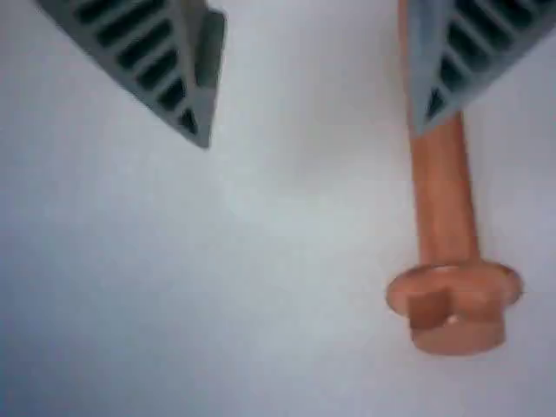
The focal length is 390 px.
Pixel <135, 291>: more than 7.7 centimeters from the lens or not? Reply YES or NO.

YES.

